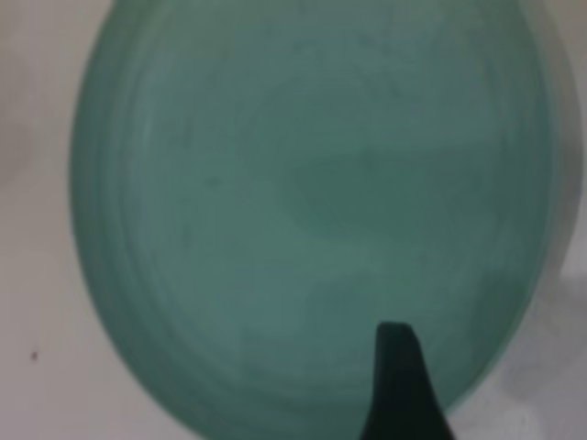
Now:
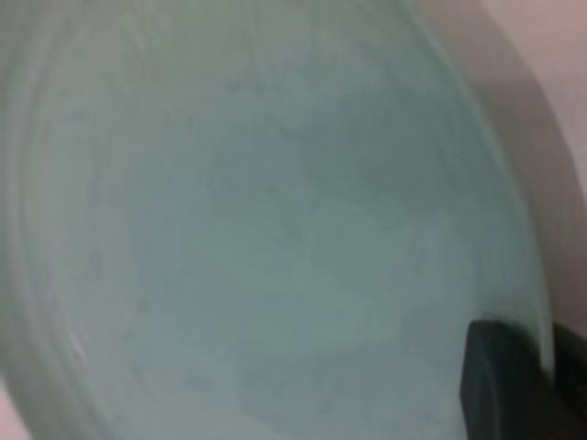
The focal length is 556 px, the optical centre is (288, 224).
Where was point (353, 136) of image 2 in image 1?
[375, 165]
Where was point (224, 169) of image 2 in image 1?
[271, 187]
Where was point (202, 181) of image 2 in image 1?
[252, 196]
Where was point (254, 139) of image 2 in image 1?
[297, 166]
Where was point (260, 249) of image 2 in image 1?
[298, 249]
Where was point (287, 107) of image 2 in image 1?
[325, 143]
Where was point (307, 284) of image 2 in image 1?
[334, 276]
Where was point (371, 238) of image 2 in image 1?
[386, 240]
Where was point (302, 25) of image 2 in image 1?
[339, 85]
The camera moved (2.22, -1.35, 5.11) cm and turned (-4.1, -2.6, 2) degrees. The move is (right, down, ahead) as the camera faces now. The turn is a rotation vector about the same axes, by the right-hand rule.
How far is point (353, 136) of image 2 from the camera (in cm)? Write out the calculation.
Same point in image 1: (375, 165)
Lens distortion: small
Corrected for the turn = (375, 165) rotated by (4.1, 2.6, -2) degrees = (399, 120)
Shift in x = 399 - 353 = 46 px
Pixels from centre = 399 - 288 = 111 px
Depth = (focal length * move right - pixels from centre * move ahead) / shift = (556 * 2.22 - 111 * 5.11) / 46 = (1234.32 - 567.21) / 46 = 667.11 / 46 = 14.5 cm
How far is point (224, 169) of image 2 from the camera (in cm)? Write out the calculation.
Same point in image 1: (271, 187)
Lens distortion: small
Corrected for the turn = (271, 187) rotated by (4.1, 2.6, -2) degrees = (294, 147)
Shift in x = 294 - 224 = 70 px
Pixels from centre = 294 - 288 = 6 px
Depth = (focal length * move right - pixels from centre * move ahead) / shift = (556 * 2.22 - 6 * 5.11) / 70 = (1234.32 - 30.66) / 70 = 1203.66 / 70 = 17.2 cm
